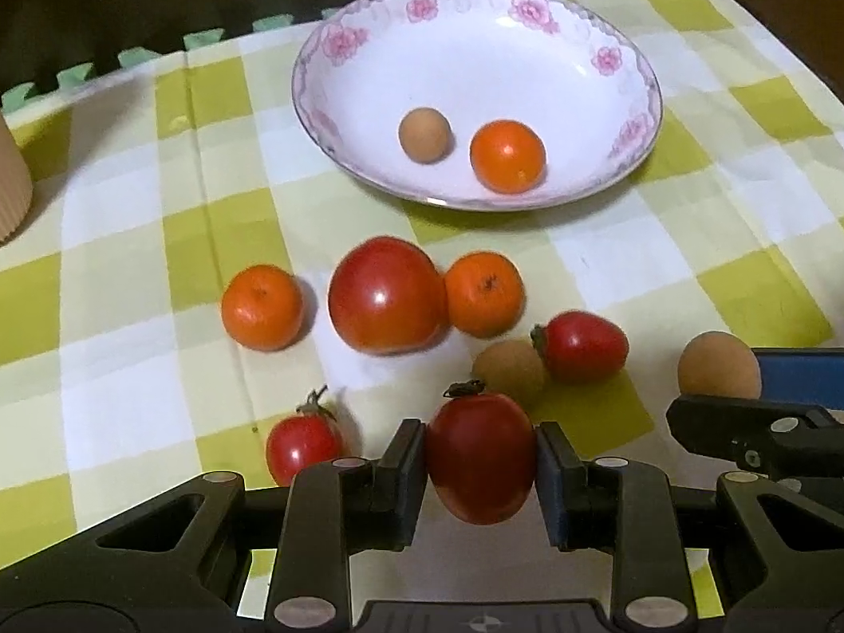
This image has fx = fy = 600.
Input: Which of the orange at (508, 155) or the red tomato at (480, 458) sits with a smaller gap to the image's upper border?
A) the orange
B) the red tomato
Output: A
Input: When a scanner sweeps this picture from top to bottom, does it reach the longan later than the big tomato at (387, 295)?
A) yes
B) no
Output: B
